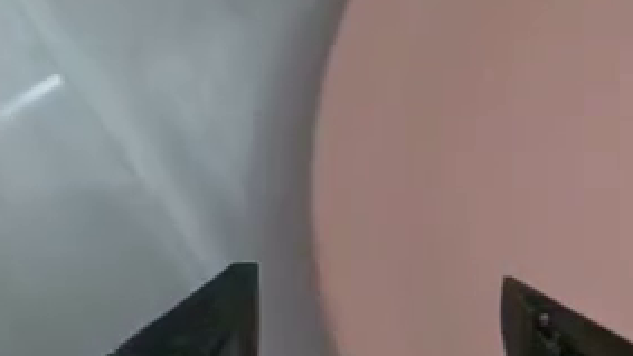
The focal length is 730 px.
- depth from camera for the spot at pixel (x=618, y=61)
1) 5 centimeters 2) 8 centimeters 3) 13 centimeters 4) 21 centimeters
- 4) 21 centimeters
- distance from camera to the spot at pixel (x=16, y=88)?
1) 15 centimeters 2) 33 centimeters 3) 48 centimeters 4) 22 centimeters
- 1) 15 centimeters
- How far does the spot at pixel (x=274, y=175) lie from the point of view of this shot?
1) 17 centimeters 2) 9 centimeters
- 1) 17 centimeters
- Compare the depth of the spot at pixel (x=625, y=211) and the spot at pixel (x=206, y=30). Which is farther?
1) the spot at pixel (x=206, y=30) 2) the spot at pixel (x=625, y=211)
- 2) the spot at pixel (x=625, y=211)
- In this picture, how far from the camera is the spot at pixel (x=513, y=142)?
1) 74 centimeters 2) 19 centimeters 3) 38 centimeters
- 2) 19 centimeters
